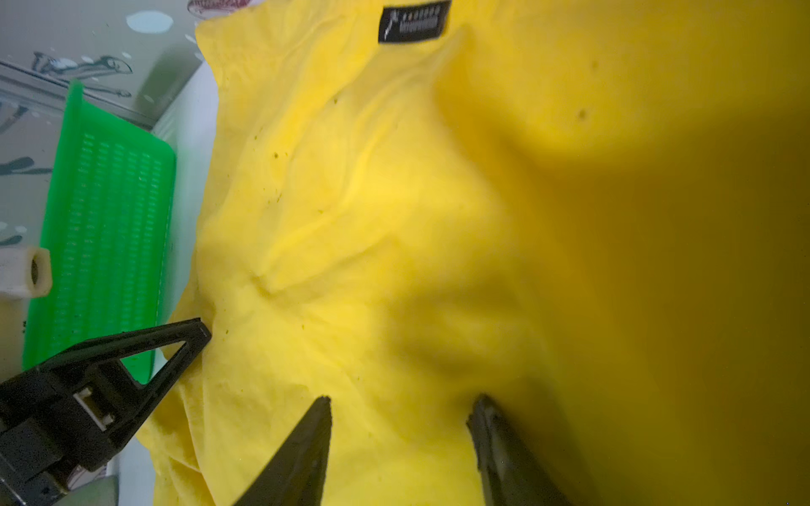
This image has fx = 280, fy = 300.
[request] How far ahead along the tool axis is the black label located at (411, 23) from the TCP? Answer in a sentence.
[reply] The remaining forward travel before the fingers are even with the black label located at (411, 23) is 0.090 meters.
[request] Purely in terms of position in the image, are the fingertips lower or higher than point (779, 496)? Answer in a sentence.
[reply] In the image, the fingertips appear higher than point (779, 496).
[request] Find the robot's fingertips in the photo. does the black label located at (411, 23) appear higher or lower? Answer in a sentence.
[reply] In the photo, the black label located at (411, 23) appears higher than the robot's fingertips.
